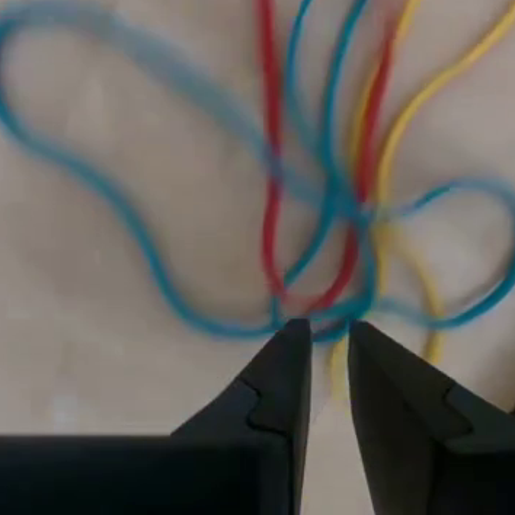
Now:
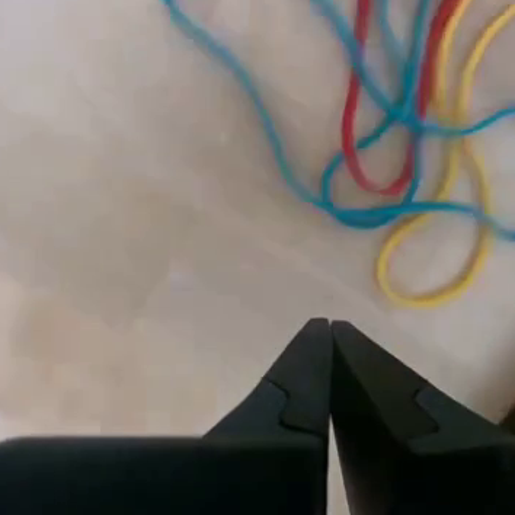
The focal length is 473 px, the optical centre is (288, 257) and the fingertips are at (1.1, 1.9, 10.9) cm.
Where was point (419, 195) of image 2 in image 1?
[358, 291]
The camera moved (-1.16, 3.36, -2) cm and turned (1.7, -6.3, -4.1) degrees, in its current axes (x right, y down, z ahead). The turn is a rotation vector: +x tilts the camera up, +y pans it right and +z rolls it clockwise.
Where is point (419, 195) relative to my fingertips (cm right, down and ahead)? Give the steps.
In image 1: (358, 291)
Lens distortion: small
With the camera's turn undone = (358, 291) rotated by (-1.7, 6.3, 4.1) degrees = (409, 313)
Disparity in y = 313 - 195 = 118 px
Pixels from centre = 313 - 257 = 56 px
Depth = (focal length * move down - pixels from centre * move ahead) / disparity = (473 * 3.36 - 56 * (-2)) / 118 = (1589.28 - (-112)) / 118 = 1701.28 / 118 = 14.4 cm
Right of the camera = (x - centre x) * depth / focal length = (419 - 288) * 14.4 / 473 = 4.0 cm
Down from the camera = (y - centre y) * depth / focal length = (195 - 257) * 14.4 / 473 = -1.9 cm
Offset = (right, down, depth) - fingertips = (4.0, -1.9, 14.4) - (1.1, 1.9, 10.9) = (2.9, -3.8, 3.5) cm
Between the fingers? no
